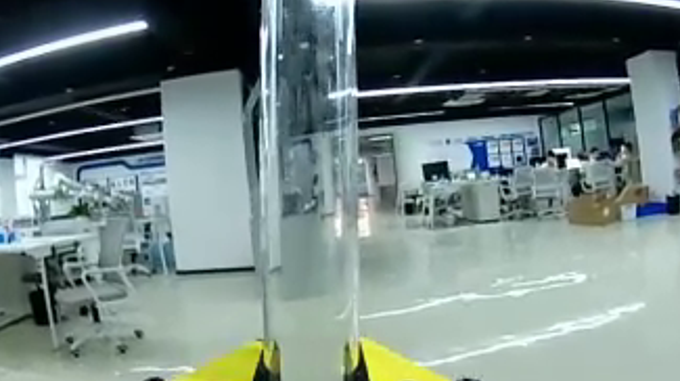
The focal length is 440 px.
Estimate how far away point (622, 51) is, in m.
4.981
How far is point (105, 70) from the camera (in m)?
4.694
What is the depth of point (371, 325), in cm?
287.8
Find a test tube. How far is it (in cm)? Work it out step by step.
Pixel: (306, 36)
Endpoints: (262, 269), (356, 269)
Size in pixels = 356 - 262 = 94 px
Actual size ~ 2.1 cm
Depth = focal length * actual size / size in pixels = 440 * 2.1 / 94 = 9.8 cm
